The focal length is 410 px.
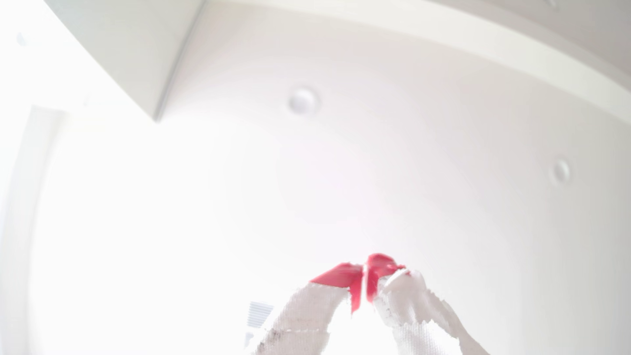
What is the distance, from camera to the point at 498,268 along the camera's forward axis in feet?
2.043

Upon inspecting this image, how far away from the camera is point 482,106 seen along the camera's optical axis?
0.658m

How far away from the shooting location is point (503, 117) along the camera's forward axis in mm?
658

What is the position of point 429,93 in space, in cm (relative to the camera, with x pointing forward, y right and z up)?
(65.6, 16.5, 15.6)

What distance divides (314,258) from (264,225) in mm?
92

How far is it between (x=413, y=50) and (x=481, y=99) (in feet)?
0.486

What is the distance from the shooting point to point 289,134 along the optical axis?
63.9 centimetres

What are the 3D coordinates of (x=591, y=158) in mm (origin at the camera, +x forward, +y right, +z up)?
(660, 530, 56)

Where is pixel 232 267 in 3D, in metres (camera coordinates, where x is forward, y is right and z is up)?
(0.612, -0.155, -0.129)

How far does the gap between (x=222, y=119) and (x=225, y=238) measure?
19.3 cm

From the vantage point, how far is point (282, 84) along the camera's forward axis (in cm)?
65.0

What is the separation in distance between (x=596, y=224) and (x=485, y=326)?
318mm

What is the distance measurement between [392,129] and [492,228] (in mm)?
236

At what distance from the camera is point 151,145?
2.090 ft

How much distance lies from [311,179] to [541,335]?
1.685 ft

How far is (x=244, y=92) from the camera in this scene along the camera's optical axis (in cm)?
64.7

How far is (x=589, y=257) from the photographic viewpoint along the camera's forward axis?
632 mm

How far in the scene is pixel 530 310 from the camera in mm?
615
